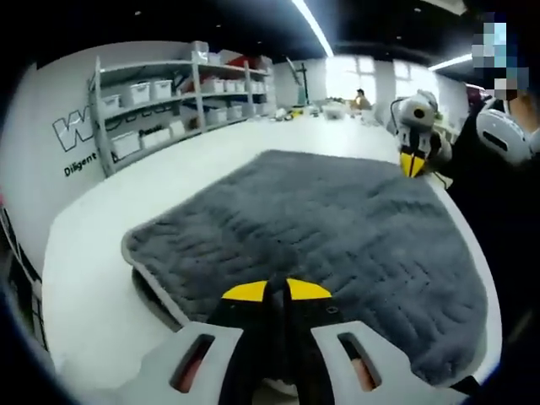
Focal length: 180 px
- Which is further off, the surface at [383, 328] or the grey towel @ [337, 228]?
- The grey towel @ [337, 228].
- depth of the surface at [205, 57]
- About 6.6 ft.
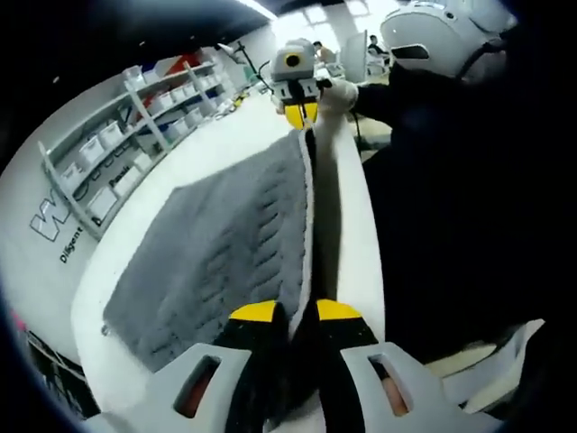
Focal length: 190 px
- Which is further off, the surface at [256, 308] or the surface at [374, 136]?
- The surface at [374, 136].
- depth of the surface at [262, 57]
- About 12.9 ft.
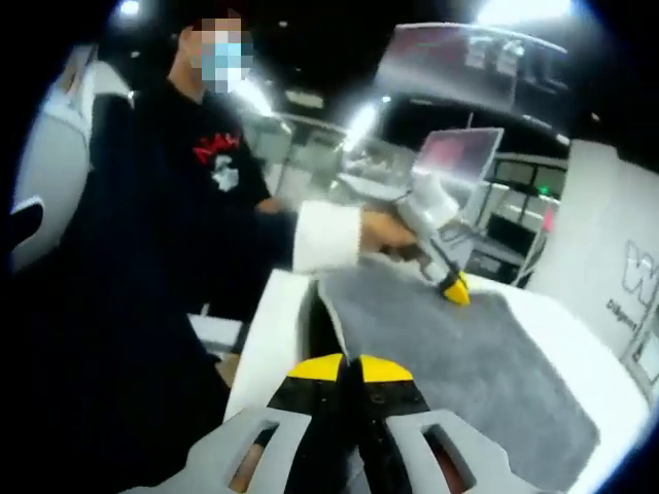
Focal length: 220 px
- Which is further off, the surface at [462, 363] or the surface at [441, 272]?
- The surface at [441, 272].
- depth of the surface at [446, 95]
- About 1.4 ft.
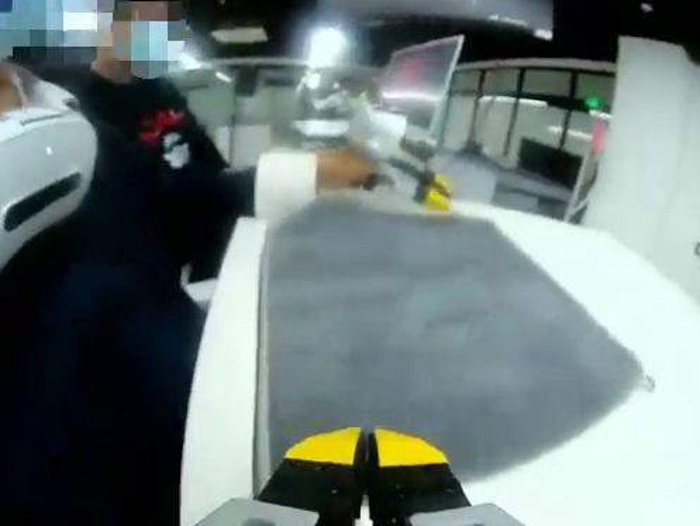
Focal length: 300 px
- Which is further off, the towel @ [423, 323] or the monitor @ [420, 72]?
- The monitor.
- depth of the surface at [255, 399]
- About 0.5 ft.
